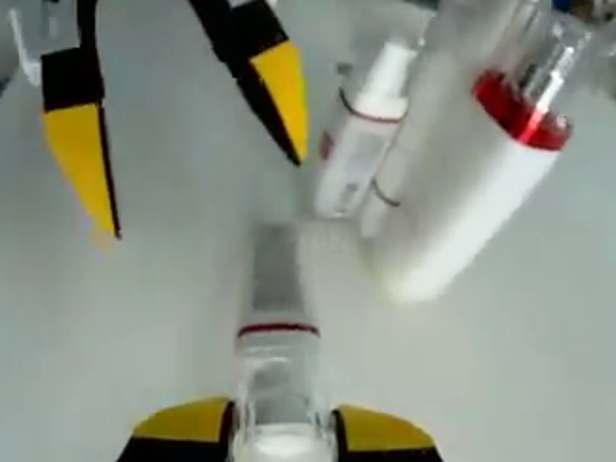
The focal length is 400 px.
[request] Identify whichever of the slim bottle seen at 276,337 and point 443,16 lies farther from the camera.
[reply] point 443,16
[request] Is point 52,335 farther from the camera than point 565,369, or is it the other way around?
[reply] point 565,369
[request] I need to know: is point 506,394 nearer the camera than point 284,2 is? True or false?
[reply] true
